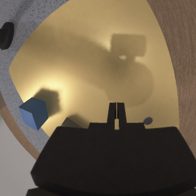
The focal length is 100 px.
Which has the lower depth value, the block located at (34, 113) or the spot at pixel (66, 49)?
=> the spot at pixel (66, 49)
Distance of the spot at pixel (131, 75) from the lens?
=> 166 mm or so.
What is the depth separation between the spot at pixel (156, 92) and the spot at pixel (27, 103), the farther of the two?
=> My estimate is 48 mm.
please estimate depth for the coin located at (147, 120)
=> The depth is 198 mm.
Say the depth of the spot at pixel (52, 114).
=> Depth: 255 mm.
